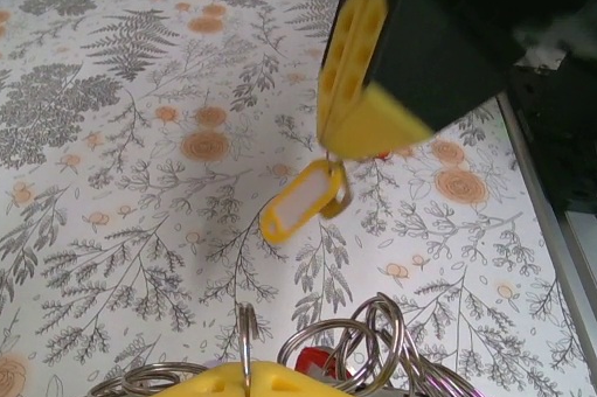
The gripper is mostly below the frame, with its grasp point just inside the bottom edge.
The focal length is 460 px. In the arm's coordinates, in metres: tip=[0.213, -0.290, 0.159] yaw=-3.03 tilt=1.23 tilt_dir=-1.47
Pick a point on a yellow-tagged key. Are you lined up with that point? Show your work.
Yellow-tagged key: pixel (313, 193)
Where the gripper would land if lowered vertically: below the picture
Gap right in the picture ≈ 0.032 m
Gap up in the picture ≈ 0.108 m
Picture right, in the arm's axes = (cos(yaw), sin(yaw)) = (cos(-3.03), sin(-3.03)) = (-0.994, -0.111)
Picture up, in the arm's axes = (-sin(yaw), cos(yaw)) = (0.111, -0.994)
Move = gap right * picture right + gap up * picture up = 0.032 * (-0.994, -0.111) + 0.108 * (0.111, -0.994) = (-0.020, -0.111) m
Goal = tip + move = (0.213, -0.290) + (-0.020, -0.111) = (0.193, -0.401) m
Length of the move = sqrt((-0.020)^2 + (-0.111)^2) = 0.113 m
Lined up (within 0.02 m)? 0.113 >= 0.02, so no
